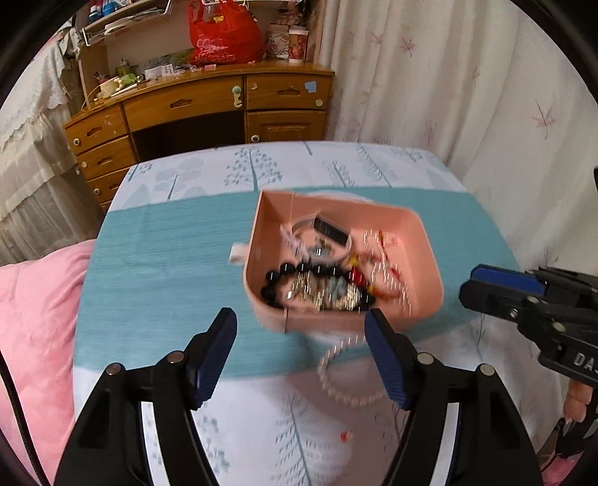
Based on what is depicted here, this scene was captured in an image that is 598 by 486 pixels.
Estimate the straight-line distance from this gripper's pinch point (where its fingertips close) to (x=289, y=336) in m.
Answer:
0.073

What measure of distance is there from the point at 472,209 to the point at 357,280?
0.325 metres

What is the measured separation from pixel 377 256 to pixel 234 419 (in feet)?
0.715

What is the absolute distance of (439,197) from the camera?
339 millimetres

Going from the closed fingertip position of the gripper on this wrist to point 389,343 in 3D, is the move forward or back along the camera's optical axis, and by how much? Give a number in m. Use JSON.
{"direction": "back", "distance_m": 0.046}

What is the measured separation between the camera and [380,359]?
91mm

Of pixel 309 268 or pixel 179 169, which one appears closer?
pixel 309 268

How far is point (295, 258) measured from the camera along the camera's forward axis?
0.781 ft

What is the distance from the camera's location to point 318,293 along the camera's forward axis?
0.676ft

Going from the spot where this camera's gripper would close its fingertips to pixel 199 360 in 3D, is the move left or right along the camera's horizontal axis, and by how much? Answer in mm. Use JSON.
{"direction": "left", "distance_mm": 36}

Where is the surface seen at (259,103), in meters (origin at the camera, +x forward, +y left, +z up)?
(0.743, 0.145, 0.577)

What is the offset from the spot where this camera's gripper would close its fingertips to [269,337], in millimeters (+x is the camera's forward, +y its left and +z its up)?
(60, 24, -38)

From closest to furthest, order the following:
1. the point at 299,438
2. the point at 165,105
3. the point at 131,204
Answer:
the point at 299,438 → the point at 131,204 → the point at 165,105

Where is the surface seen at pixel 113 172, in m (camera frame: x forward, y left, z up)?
(0.752, 0.845, 0.370)

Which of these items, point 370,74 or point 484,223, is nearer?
point 484,223

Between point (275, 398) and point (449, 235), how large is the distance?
1.006ft

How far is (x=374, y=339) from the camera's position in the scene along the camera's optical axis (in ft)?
0.327

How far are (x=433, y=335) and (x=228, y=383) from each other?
0.203 meters

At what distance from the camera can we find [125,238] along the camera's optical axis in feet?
0.780

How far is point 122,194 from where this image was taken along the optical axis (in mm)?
285

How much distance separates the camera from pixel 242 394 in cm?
15.9

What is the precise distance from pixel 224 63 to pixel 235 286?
99.6 centimetres

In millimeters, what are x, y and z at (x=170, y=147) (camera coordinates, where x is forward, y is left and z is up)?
(868, 591, 493)

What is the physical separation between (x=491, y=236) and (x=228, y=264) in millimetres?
424

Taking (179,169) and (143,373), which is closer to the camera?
(143,373)

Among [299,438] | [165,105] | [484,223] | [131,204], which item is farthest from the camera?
[165,105]

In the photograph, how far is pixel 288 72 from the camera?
658 millimetres
